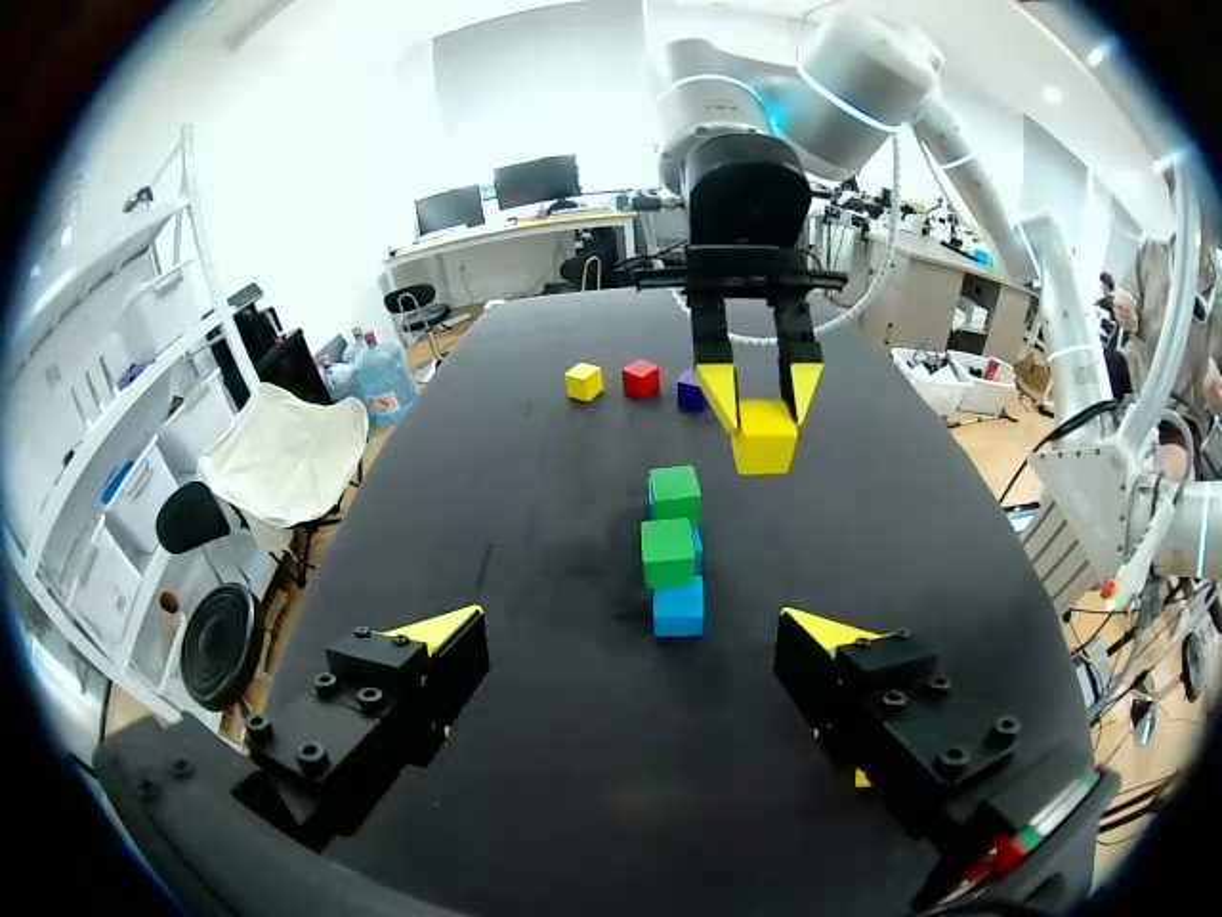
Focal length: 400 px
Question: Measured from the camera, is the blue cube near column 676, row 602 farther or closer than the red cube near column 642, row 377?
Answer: closer

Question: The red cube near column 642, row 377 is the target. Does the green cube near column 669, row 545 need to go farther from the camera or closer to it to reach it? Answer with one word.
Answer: farther

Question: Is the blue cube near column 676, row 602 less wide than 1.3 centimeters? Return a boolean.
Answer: False

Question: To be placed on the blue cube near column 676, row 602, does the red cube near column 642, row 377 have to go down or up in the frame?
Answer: down

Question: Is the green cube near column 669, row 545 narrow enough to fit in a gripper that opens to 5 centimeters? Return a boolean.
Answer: True

